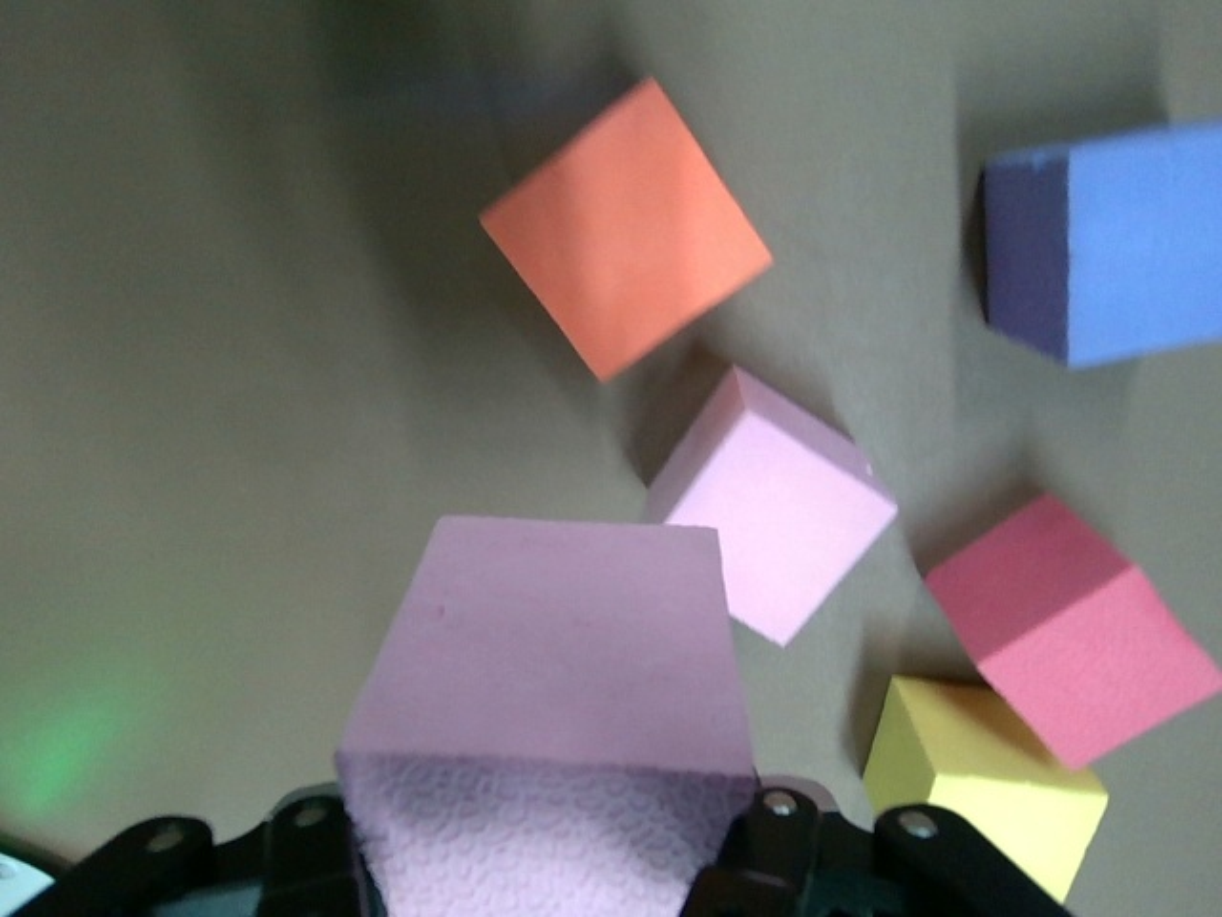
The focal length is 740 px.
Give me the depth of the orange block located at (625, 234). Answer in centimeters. 20.9 cm, roughly.
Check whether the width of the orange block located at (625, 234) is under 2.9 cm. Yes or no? no
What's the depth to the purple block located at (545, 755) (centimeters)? I'd estimate 10.7 cm.
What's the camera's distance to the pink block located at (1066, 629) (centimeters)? Roughly 24.5 cm.
